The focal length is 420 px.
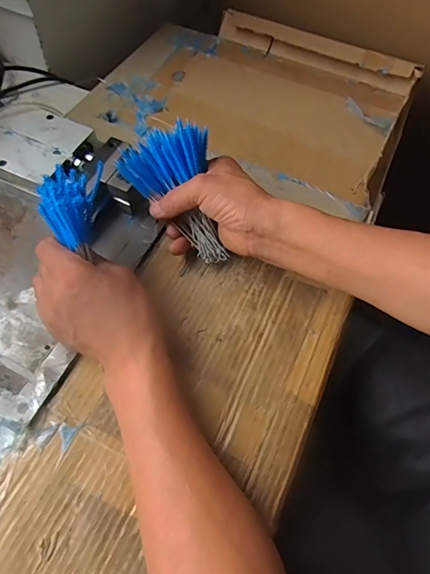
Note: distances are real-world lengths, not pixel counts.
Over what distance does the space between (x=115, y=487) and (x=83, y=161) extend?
328 mm

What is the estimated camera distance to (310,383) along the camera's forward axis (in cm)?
38.4

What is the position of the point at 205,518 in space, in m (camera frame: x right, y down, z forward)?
(-0.007, 0.151, 0.272)

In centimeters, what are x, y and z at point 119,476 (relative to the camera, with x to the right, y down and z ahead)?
(-7.7, 15.3, 33.7)

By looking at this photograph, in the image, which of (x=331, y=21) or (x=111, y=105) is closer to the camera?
(x=111, y=105)

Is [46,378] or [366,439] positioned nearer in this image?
[46,378]

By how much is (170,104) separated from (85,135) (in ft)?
0.51

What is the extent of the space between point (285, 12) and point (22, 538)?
82.5 cm

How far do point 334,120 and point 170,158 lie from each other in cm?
29.3

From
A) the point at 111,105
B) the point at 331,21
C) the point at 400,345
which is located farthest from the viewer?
the point at 331,21

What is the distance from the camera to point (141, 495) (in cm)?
29.5

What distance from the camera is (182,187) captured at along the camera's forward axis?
1.279 feet

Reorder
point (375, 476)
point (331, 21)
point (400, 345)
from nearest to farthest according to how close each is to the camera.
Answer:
1. point (375, 476)
2. point (400, 345)
3. point (331, 21)

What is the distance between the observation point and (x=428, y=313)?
34.4 centimetres

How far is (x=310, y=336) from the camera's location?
40.7 centimetres

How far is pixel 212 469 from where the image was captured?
0.30 metres

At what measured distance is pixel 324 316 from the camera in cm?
42.0

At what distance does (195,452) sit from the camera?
29.8 cm

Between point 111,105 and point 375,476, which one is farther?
point 111,105

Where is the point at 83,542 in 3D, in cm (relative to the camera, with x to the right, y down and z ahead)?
(-9.9, 19.2, 31.3)

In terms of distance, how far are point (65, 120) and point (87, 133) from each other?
0.109ft

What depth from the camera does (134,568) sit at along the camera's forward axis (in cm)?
30.8

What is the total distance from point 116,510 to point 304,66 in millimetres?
648
